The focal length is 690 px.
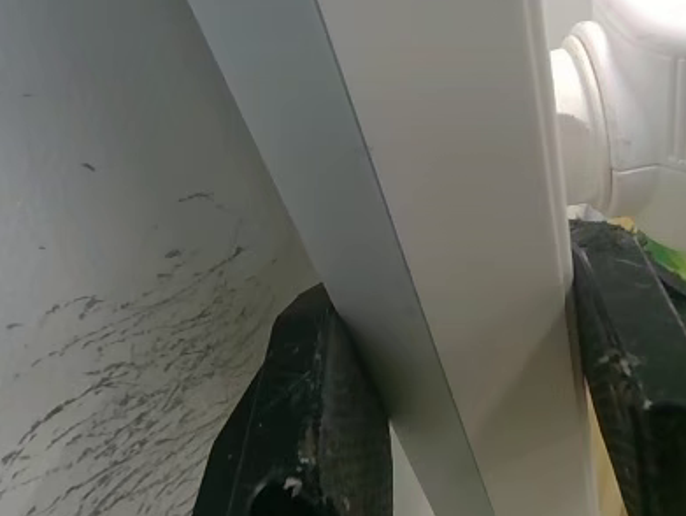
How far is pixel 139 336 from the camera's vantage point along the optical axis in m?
0.093

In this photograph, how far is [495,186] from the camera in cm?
6.6

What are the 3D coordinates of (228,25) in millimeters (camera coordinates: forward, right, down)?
(61, -10, -21)

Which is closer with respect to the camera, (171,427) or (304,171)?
(304,171)

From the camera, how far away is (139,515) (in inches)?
3.92

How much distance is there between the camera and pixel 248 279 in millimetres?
106

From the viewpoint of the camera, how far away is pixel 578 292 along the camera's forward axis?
7.5cm

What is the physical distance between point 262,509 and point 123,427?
0.124ft

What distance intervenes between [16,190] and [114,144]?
0.48 inches

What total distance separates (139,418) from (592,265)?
6.3 centimetres

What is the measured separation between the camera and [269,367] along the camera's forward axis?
75 mm

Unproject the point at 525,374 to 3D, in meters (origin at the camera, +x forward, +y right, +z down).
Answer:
(0.081, 0.022, 0.014)

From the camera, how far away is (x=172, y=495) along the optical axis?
10.4 cm

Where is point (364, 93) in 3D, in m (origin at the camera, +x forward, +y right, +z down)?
(0.060, 0.002, -0.014)

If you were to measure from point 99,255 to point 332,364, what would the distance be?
0.032 m

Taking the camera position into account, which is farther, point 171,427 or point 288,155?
point 171,427

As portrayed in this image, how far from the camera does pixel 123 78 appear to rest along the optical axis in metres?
0.081

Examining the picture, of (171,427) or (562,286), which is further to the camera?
(171,427)

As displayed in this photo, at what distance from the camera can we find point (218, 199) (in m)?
0.097

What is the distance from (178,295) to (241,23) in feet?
0.150

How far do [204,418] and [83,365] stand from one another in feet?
0.078
